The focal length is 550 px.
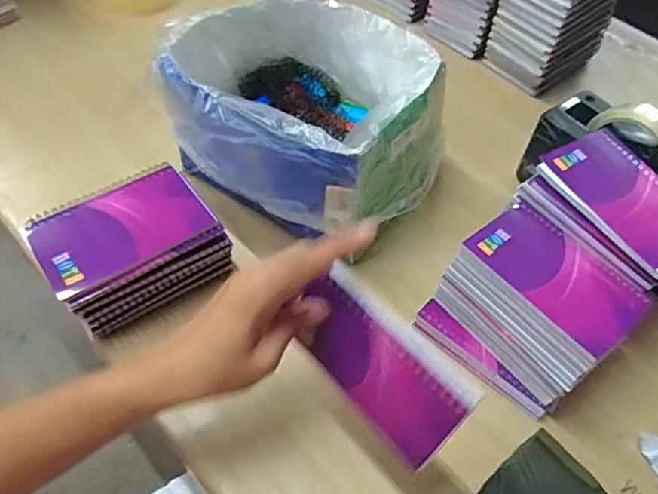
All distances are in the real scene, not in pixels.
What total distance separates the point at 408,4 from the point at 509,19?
0.539 ft

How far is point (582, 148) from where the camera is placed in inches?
18.23

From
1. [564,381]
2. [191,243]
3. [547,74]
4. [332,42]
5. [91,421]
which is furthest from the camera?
[547,74]

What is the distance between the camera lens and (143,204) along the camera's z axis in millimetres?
471

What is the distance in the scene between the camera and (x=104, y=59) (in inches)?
28.80

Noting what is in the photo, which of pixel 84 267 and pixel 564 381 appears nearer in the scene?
pixel 564 381

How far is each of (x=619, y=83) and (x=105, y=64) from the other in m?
0.693

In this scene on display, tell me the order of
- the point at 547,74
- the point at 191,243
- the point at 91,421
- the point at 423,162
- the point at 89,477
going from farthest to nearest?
the point at 89,477 → the point at 547,74 → the point at 423,162 → the point at 191,243 → the point at 91,421

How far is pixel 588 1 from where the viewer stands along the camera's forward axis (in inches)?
23.93

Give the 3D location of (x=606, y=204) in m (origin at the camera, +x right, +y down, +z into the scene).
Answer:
(0.227, -0.035, 0.440)

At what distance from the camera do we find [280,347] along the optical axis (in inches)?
13.43

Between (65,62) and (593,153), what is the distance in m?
0.663

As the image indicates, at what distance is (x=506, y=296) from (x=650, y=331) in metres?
0.178

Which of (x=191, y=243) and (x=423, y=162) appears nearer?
(x=191, y=243)

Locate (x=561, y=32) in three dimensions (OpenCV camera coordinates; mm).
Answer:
(269, -248, 624)

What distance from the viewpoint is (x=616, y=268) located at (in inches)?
16.71

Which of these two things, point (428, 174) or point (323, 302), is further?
point (428, 174)

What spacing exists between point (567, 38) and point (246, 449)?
1.890ft

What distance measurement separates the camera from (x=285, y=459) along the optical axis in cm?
42.2

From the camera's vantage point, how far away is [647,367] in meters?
0.479

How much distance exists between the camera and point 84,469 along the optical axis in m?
1.195

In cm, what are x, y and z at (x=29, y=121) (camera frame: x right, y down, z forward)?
(-37.7, -15.9, 70.8)

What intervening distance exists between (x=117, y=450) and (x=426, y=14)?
1081mm
